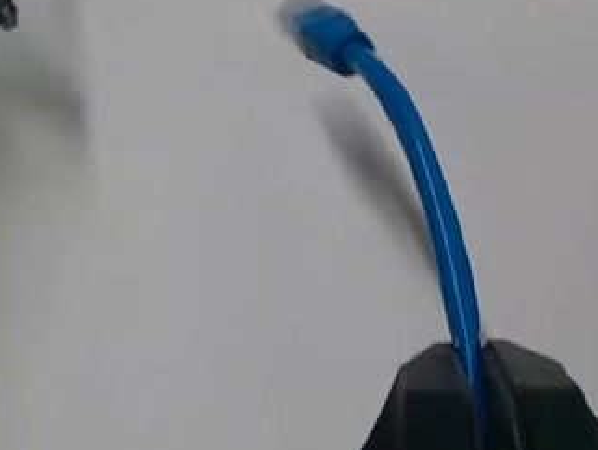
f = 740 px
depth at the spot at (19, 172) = 20.1 cm.
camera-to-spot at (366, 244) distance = 17.2 cm.
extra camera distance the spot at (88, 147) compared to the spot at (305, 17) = 4.1 cm.
